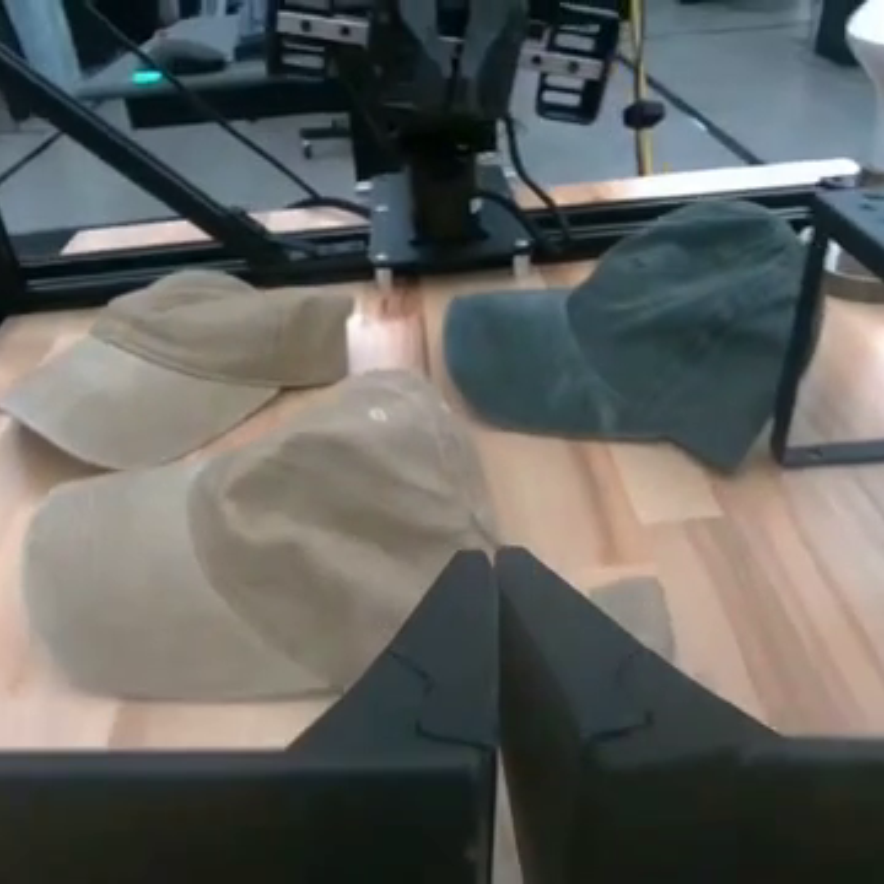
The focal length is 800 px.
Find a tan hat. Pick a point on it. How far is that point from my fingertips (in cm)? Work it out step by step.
Where the fingertips would meet: at (492, 586), depth ≈ 10.9 cm
Tan hat: at (202, 342), depth ≈ 47.1 cm
Ahead = object depth - fingertip depth = 47.1 - 10.9 = 36.2 cm
Right of the fingertips ≈ -13.6 cm
Down from the fingertips ≈ -8.2 cm
Total distance = sqrt(ahead^2 + right^2 + down^2) = sqrt(36.2^2 + (-13.6)^2 + (-8.2)^2) = 39.5 cm
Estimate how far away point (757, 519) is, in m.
0.379
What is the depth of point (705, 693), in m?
0.067
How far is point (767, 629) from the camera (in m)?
0.327
